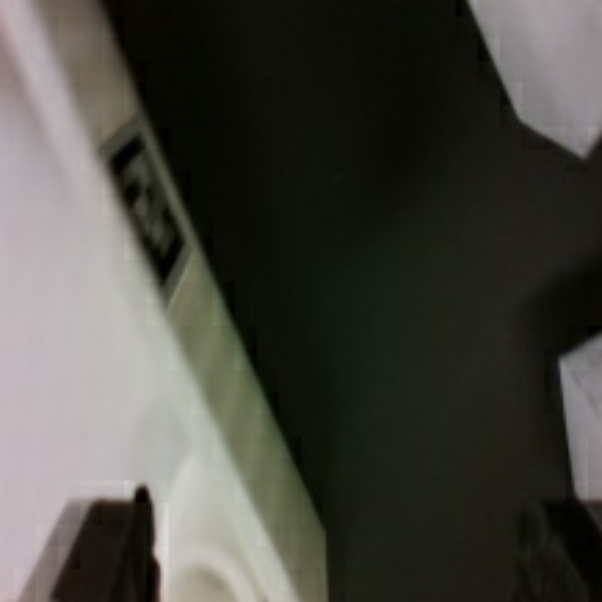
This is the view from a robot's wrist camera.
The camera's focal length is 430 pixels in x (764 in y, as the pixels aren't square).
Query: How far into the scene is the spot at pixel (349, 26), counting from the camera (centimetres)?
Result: 11.7 centimetres.
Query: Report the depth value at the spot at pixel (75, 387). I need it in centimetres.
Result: 13.5 centimetres.
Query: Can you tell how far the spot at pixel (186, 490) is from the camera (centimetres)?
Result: 13.7 centimetres.
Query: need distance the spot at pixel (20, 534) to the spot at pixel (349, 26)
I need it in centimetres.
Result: 13.9 centimetres.
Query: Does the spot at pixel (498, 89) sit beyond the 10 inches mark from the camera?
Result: No.
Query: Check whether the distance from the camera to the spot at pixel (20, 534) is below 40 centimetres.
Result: Yes.
